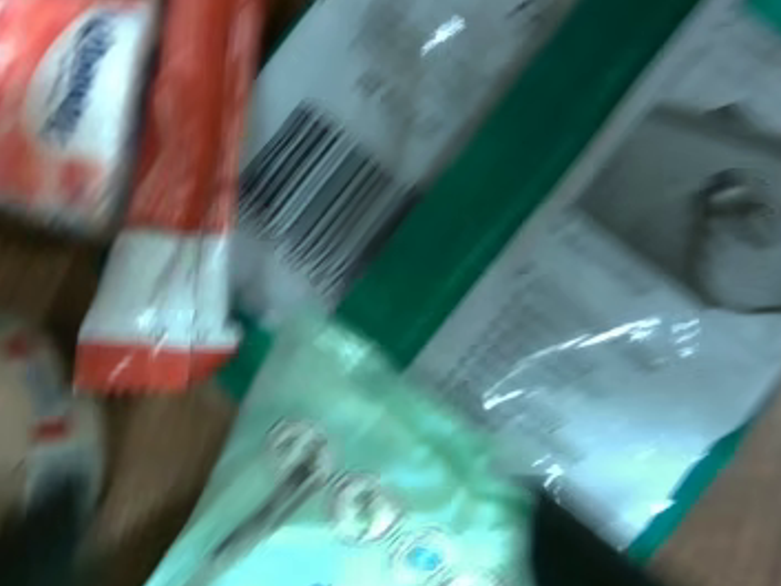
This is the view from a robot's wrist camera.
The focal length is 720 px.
Q1. how far is the hand from the red-orange packet at (160, 335) at the finger tips
Tell me briefly.
A1. The red-orange packet at (160, 335) sits 6.9 cm from the gripper's fingertips.

